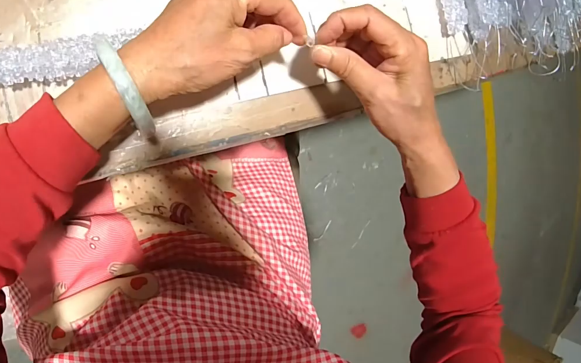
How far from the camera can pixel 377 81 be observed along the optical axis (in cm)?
24.7

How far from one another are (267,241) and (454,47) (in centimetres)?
33.9

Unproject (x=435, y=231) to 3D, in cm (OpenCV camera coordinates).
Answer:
(13.2, 4.8, 30.6)

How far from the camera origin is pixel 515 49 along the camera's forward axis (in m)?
0.45

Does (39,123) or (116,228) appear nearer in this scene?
(39,123)

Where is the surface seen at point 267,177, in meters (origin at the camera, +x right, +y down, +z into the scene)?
(-0.036, -0.007, 0.554)

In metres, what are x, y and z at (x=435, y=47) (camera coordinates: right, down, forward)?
(0.179, -0.149, 0.381)

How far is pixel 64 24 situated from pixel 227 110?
0.524 ft

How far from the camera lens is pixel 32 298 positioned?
344 millimetres

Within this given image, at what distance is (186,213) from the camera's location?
0.44 meters

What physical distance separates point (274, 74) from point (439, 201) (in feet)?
0.61

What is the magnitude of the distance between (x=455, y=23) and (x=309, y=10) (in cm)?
18.8

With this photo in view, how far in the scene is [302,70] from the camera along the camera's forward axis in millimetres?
317

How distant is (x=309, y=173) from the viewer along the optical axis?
1104 mm

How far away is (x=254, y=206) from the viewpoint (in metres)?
0.51

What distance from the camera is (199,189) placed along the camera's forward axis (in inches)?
18.52

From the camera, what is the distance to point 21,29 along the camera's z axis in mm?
213

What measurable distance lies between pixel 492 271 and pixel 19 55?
0.45 metres

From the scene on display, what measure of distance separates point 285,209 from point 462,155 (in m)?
1.06
